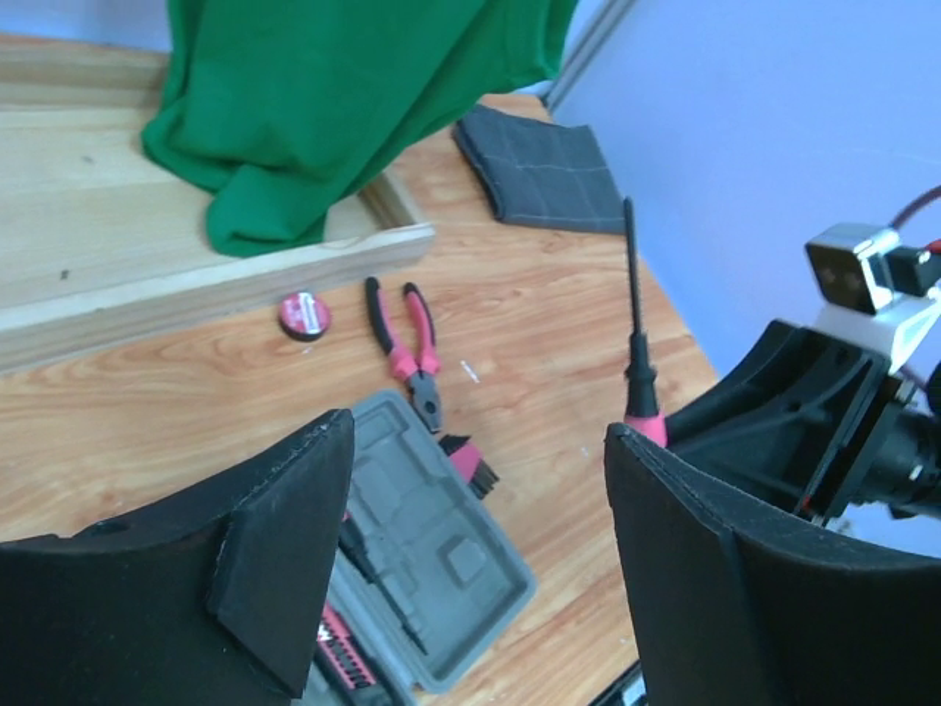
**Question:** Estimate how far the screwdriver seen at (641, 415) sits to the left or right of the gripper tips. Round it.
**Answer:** For the fingers to line up with the screwdriver seen at (641, 415), the hand should shift 8 centimeters to the right.

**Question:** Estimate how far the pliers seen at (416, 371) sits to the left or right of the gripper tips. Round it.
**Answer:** For the fingers to line up with the pliers seen at (416, 371), the hand should shift 6 centimeters to the left.

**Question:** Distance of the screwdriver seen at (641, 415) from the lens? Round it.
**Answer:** The camera's distance to the screwdriver seen at (641, 415) comes out to 29 centimeters.

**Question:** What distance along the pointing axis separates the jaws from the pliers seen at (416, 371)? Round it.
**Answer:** Counting only the direction the gripper points, the pliers seen at (416, 371) are ahead of the jaw tips by 23 centimeters.

